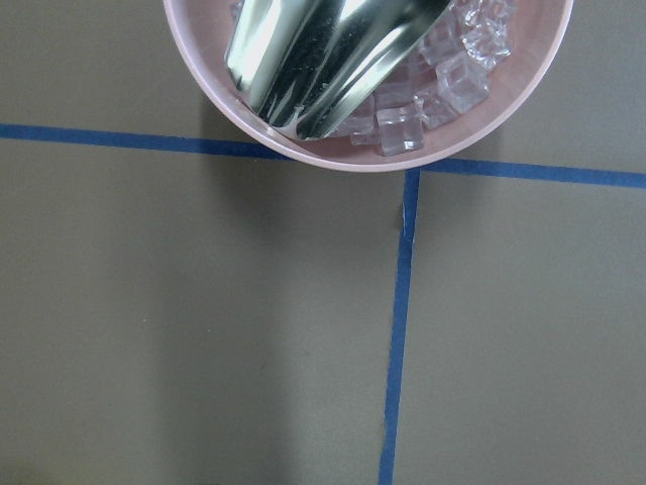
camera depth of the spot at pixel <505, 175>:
323 mm.
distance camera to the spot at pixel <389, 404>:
335 mm.
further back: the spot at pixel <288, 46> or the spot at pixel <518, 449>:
The spot at pixel <518, 449>.
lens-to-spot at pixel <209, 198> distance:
325 mm.
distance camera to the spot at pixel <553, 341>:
332 mm.
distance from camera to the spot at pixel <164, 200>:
325 mm.
